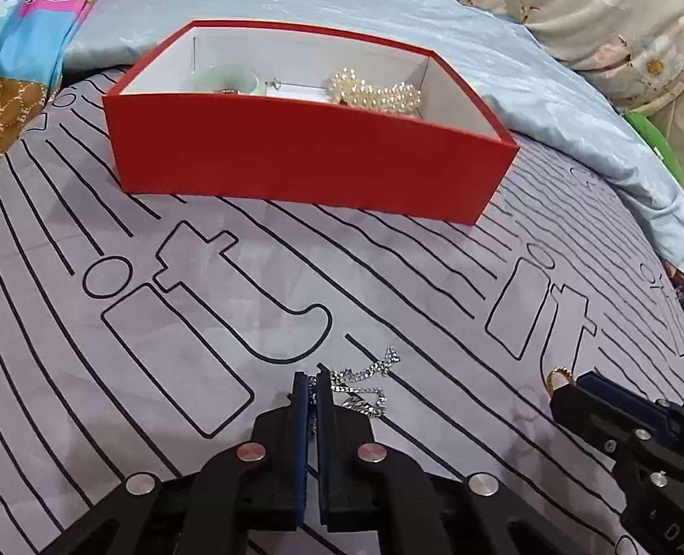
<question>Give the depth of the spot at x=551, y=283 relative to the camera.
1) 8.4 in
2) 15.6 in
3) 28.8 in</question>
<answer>1</answer>
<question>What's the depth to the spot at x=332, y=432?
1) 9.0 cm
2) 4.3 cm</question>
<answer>1</answer>
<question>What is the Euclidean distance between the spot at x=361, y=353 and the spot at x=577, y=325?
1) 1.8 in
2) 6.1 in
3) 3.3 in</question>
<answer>2</answer>
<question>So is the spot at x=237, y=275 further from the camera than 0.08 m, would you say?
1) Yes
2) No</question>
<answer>1</answer>
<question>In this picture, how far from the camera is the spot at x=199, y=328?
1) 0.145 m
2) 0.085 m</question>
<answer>1</answer>
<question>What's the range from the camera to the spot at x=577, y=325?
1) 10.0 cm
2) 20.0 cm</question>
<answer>2</answer>
